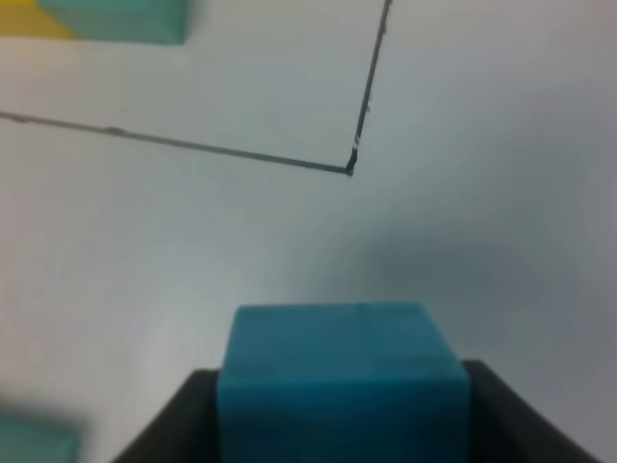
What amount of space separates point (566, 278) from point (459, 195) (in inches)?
1.93

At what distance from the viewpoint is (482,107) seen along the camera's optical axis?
246 millimetres

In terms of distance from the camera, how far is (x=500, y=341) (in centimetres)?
23.8

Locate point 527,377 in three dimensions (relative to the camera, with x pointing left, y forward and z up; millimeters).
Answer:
(-80, 237, -53)

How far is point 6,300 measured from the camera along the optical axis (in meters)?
0.252

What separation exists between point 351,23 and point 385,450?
0.188 meters

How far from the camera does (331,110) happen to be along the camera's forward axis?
249 mm

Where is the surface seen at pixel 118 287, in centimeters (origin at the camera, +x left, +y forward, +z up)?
(7.3, 25.0, -2.2)

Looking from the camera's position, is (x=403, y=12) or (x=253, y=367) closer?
(x=253, y=367)

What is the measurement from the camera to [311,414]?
101 millimetres

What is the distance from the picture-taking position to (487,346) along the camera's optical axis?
9.39 inches

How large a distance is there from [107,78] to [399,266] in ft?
0.444

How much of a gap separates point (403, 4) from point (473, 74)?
3.8cm

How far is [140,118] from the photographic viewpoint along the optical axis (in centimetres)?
25.4

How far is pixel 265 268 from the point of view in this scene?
0.247m

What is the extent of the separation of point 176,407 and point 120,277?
15.9 centimetres

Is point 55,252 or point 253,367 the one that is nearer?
point 253,367

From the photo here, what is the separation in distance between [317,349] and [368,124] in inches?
5.90

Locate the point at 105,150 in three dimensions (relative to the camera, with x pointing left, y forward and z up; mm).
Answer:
(79, 255, 32)

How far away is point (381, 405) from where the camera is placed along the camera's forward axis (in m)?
0.102

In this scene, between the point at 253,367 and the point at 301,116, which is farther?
the point at 301,116
